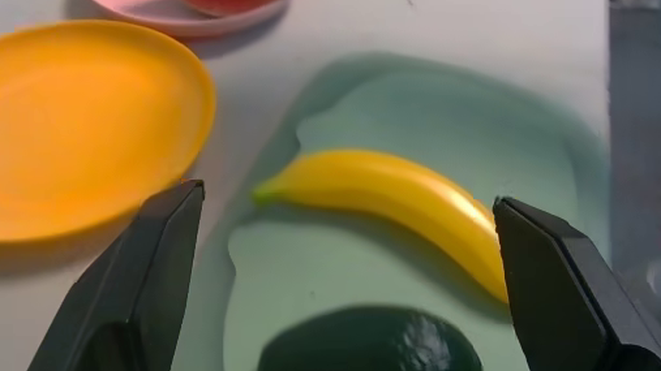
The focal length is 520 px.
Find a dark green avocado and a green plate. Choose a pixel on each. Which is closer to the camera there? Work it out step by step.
Dark green avocado: at (400, 363), depth ~ 18.4 cm
Green plate: at (278, 266), depth ~ 27.8 cm
Depths: 18.4 < 27.8
Closer to the camera: dark green avocado
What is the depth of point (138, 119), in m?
0.34
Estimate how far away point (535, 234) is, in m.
0.10
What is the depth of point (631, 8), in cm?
183.0
